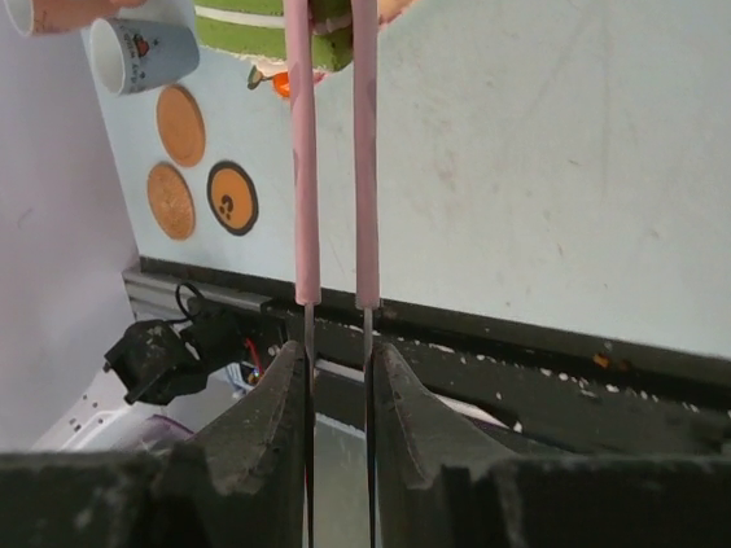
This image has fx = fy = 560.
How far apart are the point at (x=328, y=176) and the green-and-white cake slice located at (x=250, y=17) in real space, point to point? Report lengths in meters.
0.335 m.
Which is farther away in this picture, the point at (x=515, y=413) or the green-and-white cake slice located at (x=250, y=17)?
The point at (x=515, y=413).
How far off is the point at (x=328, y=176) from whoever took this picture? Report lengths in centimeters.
49.5 cm.
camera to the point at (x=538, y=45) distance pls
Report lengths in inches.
13.4 in.
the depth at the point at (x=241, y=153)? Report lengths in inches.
22.5 in.
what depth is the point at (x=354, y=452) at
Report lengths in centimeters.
59.4 cm.
